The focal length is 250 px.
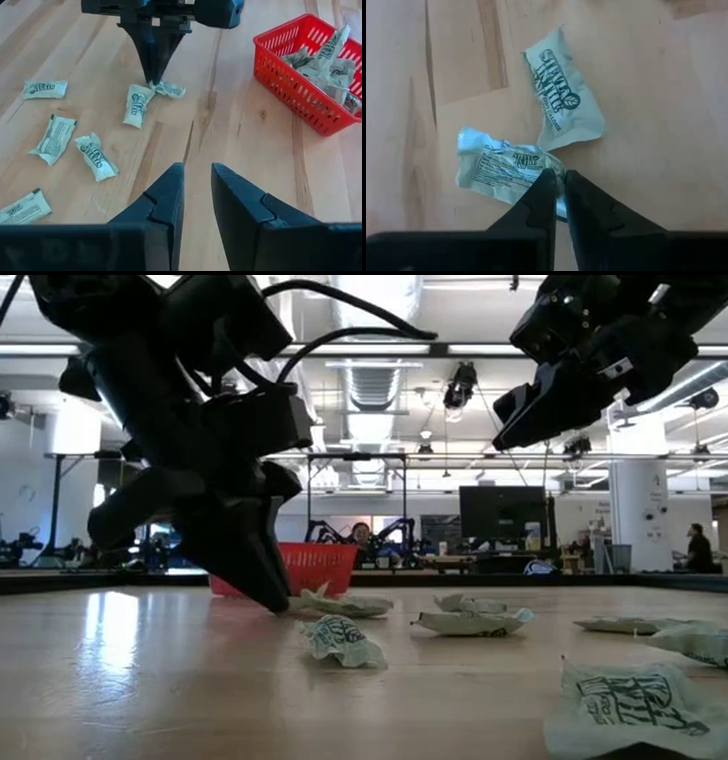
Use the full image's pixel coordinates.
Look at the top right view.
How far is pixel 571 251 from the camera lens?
107 mm

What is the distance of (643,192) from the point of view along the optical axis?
0.351 ft

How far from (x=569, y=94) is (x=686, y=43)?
6.2cm

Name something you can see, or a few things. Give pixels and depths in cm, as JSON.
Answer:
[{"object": "crumpled packet", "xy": [502, 169], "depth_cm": 11.2}]

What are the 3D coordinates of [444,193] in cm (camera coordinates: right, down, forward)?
(-5.2, 2.9, 12.2)

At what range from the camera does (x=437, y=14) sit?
14.7 cm

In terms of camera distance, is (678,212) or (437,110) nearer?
(678,212)

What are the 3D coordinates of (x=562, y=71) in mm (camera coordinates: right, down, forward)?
(7, -30, 113)

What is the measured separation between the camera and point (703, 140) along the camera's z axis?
10.7 centimetres

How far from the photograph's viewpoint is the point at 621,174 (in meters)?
0.110

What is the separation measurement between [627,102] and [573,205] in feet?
0.193

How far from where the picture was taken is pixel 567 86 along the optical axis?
4.36 inches

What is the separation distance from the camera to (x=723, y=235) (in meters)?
0.036

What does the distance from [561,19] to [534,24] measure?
1.4 cm

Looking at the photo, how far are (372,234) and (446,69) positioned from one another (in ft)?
0.318

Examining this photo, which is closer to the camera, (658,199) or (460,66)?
(658,199)

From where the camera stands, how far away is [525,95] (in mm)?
126
